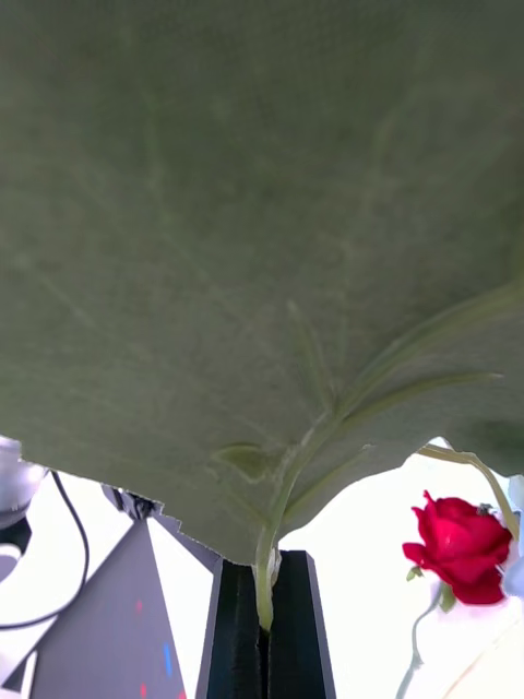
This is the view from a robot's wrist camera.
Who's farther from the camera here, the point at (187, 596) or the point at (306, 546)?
The point at (187, 596).
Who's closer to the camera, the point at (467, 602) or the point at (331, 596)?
The point at (467, 602).
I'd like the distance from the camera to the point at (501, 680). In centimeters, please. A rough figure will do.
About 33 cm.
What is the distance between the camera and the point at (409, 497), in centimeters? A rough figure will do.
About 48 cm.
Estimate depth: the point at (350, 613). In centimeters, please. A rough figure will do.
About 45 cm.
